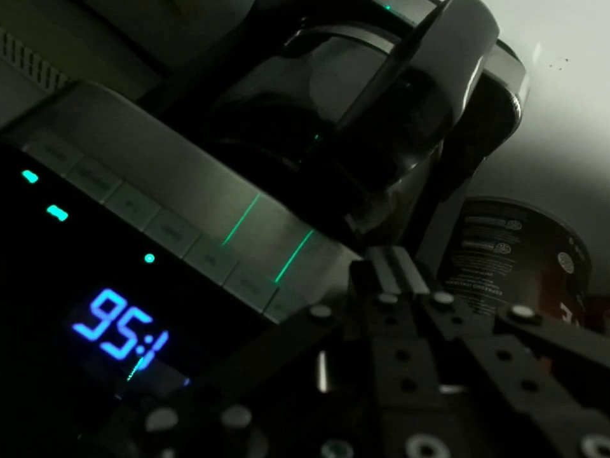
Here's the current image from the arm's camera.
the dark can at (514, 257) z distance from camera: 35.3 centimeters.
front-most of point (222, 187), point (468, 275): Point (222, 187).
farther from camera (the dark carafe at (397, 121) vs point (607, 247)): Point (607, 247).
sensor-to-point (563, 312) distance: 34.4 centimeters.
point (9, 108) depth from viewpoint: 60.5 centimeters.
